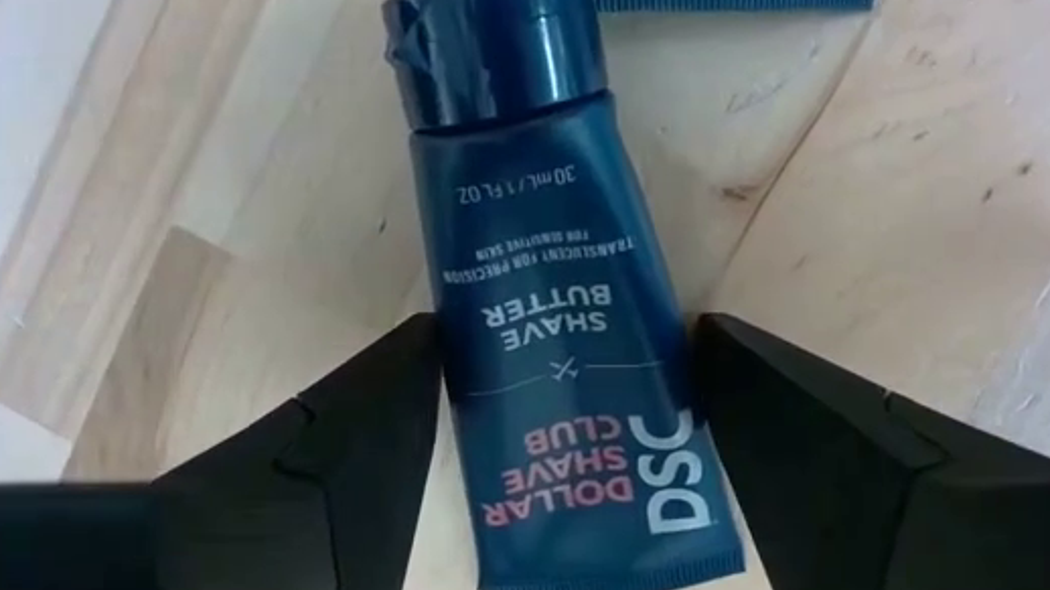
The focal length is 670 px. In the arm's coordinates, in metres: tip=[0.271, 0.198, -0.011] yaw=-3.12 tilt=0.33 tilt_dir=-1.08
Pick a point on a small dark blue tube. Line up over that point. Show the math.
Small dark blue tube: pixel (603, 524)
Spot straight below the gripper: (586, 349)
Error right in the image ≈ 0.004 m
Error up in the image ≈ -0.018 m
Image right, in the arm's axes = (cos(yaw), sin(yaw)) = (cos(-3.12), sin(-3.12)) = (-1.000, -0.022)
Image up, in the arm's axes = (-sin(yaw), cos(yaw)) = (0.022, -1.000)
Move = error right × image right + error up × image up = 0.004 × (-1.000, -0.022) + (-0.018) × (0.022, -1.000) = (-0.004, 0.018) m
Target = tip + move = (0.271, 0.198) + (-0.004, 0.018) = (0.267, 0.216) m
Distance to move = √((-0.004)² + 0.018²) = 0.018 m
Lined up before moving (within 0.02 m)? 0.018 < 0.02, so yes
